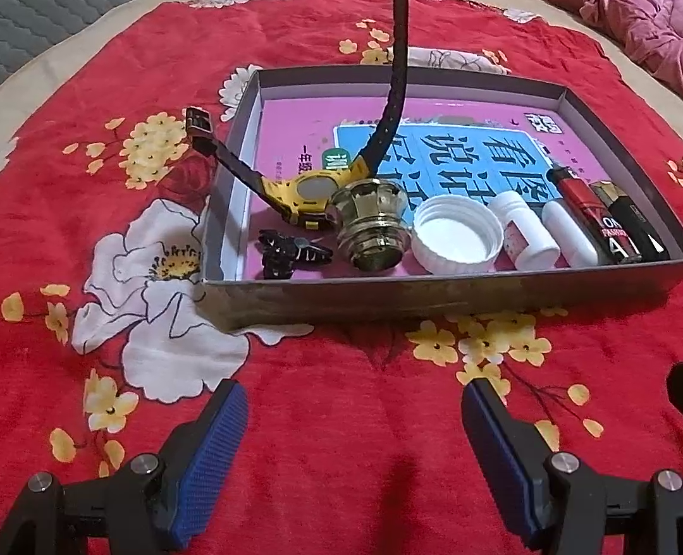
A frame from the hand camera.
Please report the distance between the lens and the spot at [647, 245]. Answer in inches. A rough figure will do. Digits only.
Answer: 8
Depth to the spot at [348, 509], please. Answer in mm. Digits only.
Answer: 135
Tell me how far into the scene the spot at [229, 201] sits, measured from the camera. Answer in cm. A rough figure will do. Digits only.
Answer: 22
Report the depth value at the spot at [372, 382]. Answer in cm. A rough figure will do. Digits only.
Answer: 17
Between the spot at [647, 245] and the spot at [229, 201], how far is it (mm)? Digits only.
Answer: 267
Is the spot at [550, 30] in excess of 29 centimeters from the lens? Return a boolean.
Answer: True
